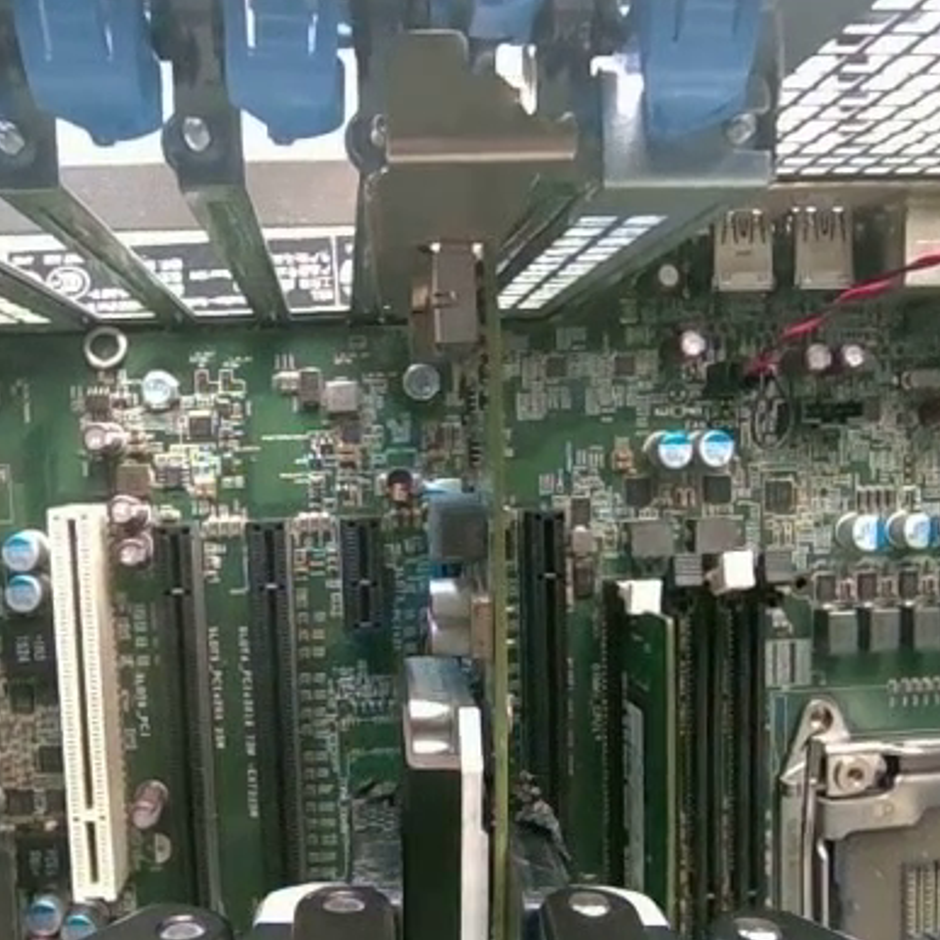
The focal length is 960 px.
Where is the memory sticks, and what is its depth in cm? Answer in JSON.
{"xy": [649, 717], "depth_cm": 20.2}
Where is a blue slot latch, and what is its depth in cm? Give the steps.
Position in the image: (88, 49)
Opposite edges: (22, 62), (146, 34)
Size in the image = √((146 − 22)² + (62 − 34)²) = 127 px
Physical size ≈ 1.2 cm
Depth = focal length × physical size ÷ size in the image = 960 × 1.2 ÷ 127 = 9.1 cm
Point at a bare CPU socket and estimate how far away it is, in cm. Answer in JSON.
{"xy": [936, 863], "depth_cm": 23.0}
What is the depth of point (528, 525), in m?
0.215
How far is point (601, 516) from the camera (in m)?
0.221
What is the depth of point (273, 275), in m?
0.166
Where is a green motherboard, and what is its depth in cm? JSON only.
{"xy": [722, 572], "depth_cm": 20.6}
